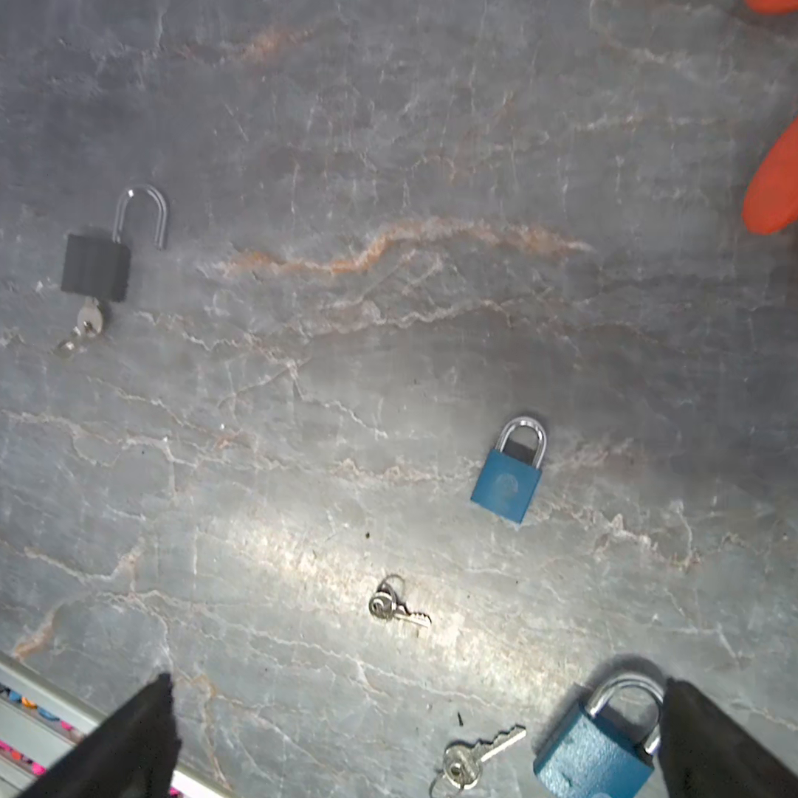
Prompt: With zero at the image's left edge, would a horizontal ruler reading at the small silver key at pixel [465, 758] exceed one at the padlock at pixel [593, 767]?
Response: No.

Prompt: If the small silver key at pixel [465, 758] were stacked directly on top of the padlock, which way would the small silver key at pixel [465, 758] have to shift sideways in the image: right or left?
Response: Right.

